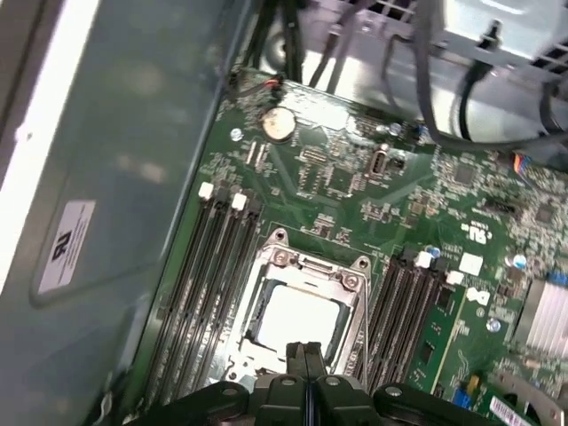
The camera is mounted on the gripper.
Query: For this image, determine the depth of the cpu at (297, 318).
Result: 21.6 centimeters.
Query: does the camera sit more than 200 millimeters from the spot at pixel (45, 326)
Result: No.
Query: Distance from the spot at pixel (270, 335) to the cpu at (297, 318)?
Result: 2.0 centimeters.
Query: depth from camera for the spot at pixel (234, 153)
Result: 22.4 centimeters.
